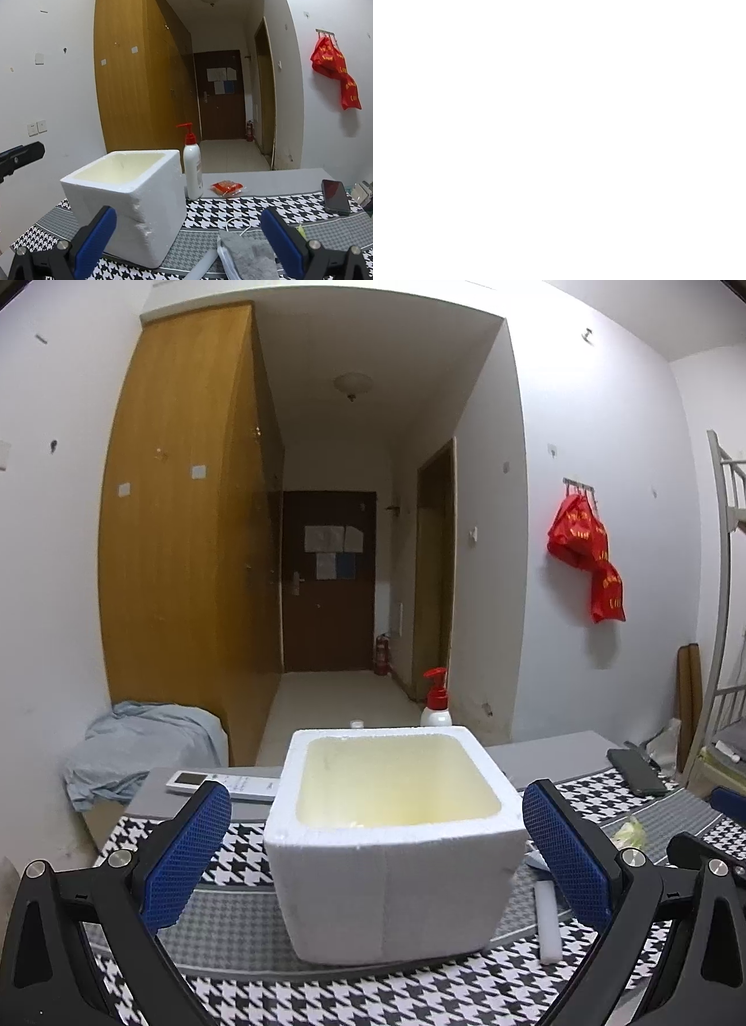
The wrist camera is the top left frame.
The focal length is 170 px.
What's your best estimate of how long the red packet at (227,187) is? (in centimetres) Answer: 8.9
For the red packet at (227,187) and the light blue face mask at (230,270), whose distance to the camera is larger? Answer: red packet
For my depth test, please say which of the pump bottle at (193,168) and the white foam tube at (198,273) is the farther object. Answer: pump bottle
